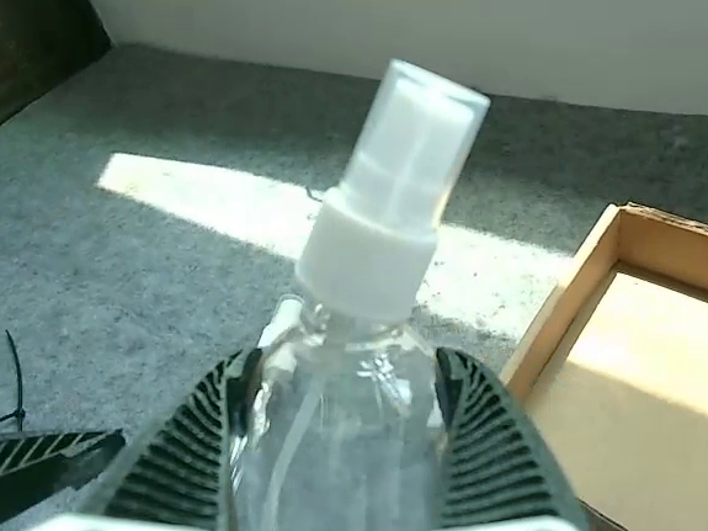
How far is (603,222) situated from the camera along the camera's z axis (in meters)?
0.287

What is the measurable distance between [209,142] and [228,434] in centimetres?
42.7

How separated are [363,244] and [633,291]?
9.92 inches

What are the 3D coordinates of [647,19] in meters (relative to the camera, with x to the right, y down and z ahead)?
(0.189, -0.159, 0.352)

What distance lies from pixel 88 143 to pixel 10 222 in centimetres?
10.5

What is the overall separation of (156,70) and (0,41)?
0.594 ft

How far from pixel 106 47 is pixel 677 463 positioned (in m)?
0.709

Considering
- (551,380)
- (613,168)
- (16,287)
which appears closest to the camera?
(551,380)

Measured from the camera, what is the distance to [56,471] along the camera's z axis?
147mm

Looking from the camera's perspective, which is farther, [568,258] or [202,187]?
[202,187]

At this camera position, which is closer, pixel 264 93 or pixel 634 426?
pixel 634 426

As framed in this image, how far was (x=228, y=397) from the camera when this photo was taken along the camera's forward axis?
4.06 inches

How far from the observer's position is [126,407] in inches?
12.79

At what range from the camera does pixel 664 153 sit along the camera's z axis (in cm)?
36.6

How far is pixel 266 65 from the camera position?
0.560 m

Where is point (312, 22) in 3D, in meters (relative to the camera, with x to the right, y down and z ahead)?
(-0.038, -0.219, 0.499)

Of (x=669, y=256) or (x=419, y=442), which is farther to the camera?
(x=669, y=256)

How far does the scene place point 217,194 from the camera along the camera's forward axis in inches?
17.27

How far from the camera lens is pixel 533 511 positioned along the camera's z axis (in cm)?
8.0

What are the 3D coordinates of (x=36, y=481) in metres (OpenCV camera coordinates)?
(-0.081, 0.055, 0.145)

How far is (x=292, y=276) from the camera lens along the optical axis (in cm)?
36.4

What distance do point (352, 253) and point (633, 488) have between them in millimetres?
210

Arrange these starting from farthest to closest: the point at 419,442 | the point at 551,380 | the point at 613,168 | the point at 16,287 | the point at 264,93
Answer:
the point at 264,93 → the point at 16,287 → the point at 613,168 → the point at 551,380 → the point at 419,442
